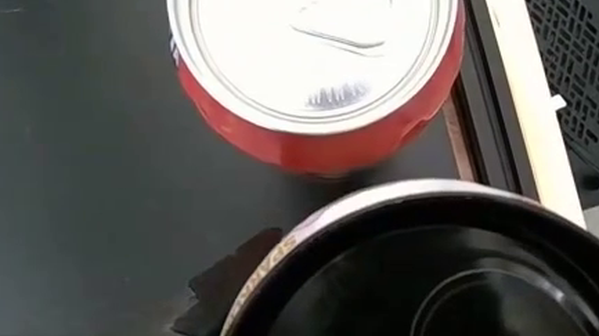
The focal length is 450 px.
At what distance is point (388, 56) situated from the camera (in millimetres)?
77

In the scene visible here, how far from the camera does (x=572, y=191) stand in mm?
190

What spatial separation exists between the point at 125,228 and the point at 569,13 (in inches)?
19.57

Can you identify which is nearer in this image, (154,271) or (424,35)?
(424,35)

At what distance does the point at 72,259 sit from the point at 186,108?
8.4 cm

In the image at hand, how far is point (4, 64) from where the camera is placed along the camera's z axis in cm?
21.9

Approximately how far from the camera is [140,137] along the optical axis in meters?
0.212

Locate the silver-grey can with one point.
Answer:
(441,303)

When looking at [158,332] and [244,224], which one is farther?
[244,224]

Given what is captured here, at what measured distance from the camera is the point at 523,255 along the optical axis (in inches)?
2.24

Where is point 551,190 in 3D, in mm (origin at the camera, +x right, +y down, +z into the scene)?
(110, 10, 183)

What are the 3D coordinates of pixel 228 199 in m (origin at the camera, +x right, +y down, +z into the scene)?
(-0.031, 0.014, 0.207)

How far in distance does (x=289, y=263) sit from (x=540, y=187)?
0.161 meters

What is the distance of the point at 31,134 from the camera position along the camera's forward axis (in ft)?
0.709

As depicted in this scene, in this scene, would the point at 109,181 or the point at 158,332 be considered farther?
the point at 109,181

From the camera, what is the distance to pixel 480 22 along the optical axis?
188mm

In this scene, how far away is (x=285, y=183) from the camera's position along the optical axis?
205 millimetres

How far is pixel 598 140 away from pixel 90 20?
19.10 inches
